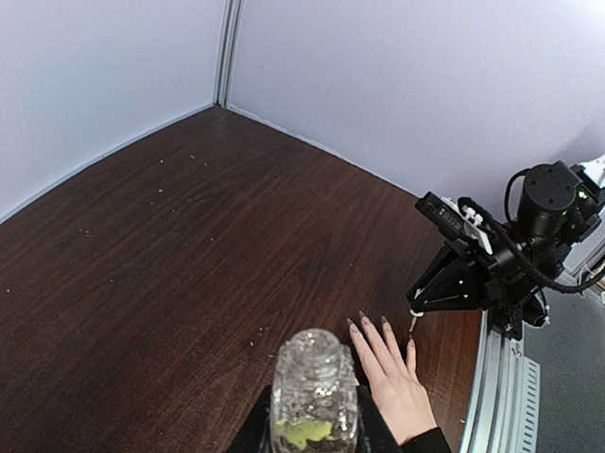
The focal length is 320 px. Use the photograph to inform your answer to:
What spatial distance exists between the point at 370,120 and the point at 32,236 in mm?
661

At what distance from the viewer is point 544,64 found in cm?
41.8

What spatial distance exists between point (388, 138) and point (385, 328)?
434 millimetres

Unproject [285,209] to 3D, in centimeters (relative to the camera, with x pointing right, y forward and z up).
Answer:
(-4.1, 50.8, 4.3)

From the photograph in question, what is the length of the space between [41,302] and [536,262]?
22.58 inches

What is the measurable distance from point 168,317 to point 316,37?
0.603 m

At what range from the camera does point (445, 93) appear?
1.780ft

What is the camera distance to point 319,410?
0.207 ft

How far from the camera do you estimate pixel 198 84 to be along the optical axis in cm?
67.0

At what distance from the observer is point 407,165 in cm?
66.3

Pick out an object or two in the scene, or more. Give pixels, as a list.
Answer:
- small clear glass bottle [315,387]

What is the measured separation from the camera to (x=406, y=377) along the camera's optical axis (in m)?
0.322

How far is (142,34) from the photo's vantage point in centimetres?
45.1

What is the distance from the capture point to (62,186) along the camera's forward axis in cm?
42.2

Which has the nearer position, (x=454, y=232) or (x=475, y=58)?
(x=454, y=232)

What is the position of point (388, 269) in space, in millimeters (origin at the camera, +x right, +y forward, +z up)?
(116, 467, -50)

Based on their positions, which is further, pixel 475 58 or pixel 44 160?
pixel 475 58

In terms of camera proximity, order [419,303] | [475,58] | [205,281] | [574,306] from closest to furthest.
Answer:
1. [419,303]
2. [205,281]
3. [475,58]
4. [574,306]
